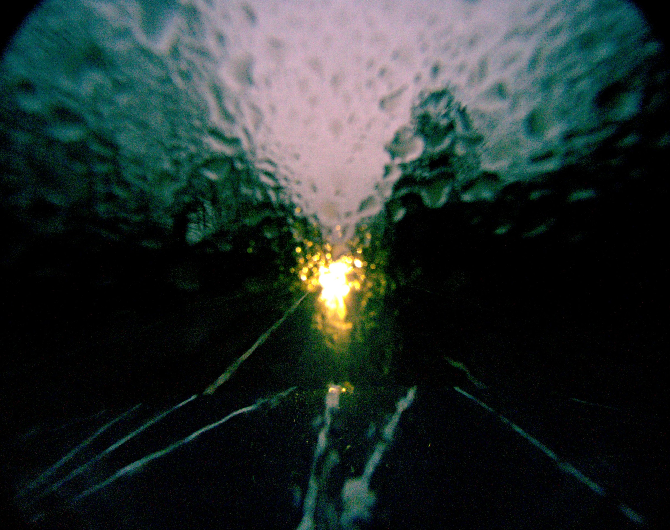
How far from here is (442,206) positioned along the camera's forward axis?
37134 millimetres

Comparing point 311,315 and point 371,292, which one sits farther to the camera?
point 371,292

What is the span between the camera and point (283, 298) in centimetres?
1190

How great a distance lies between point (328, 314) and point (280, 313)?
1.96 metres

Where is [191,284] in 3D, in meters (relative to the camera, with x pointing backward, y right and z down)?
(-14.69, -9.05, 1.04)

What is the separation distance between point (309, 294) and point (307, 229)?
6552 centimetres

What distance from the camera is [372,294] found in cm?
1238

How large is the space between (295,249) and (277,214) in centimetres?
1575

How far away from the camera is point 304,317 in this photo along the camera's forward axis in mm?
7643

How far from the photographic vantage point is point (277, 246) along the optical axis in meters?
38.1

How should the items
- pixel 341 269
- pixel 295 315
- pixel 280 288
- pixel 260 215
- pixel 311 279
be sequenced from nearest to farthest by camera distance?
pixel 295 315
pixel 280 288
pixel 311 279
pixel 260 215
pixel 341 269

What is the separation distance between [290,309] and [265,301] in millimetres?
2672

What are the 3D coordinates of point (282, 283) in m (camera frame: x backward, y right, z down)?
(-21.82, -4.95, 1.45)

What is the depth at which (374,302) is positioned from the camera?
9.69m

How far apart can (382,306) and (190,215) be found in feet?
42.0

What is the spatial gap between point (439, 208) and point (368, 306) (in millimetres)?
30308

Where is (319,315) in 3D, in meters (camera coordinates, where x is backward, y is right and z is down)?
(-7.82, -0.57, 1.60)

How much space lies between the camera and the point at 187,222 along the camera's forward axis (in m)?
14.3

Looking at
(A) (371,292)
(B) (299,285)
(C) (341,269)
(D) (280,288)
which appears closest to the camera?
(A) (371,292)

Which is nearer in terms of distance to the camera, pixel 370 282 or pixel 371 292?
pixel 371 292

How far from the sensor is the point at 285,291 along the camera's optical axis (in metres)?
15.4

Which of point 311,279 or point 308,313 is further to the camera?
point 311,279

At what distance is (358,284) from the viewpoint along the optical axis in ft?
59.4
